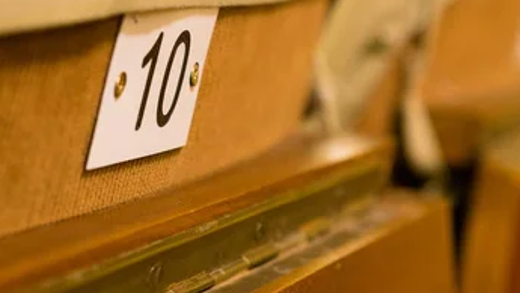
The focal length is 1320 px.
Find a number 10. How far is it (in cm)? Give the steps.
Location: (163, 89)
Opposite edges: (140, 127), (184, 30)
Size in pixels = √((184 − 140)² + (127 − 30)²) = 107 px
Physical size ≈ 4.3 cm
Distance from the camera = focal length × physical size / size in pixels = 1320 × 4.3 / 107 = 53.0 cm
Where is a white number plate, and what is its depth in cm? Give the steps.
Location: (151, 85)
Opposite edges: (113, 163), (187, 11)
Size in pixels = √((187 − 113)² + (163 − 11)²) = 169 px
Physical size ≈ 6.8 cm
Distance from the camera = focal length × physical size / size in pixels = 1320 × 6.8 / 169 = 53.1 cm
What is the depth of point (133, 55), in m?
0.511
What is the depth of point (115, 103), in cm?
51.5
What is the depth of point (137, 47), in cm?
51.1
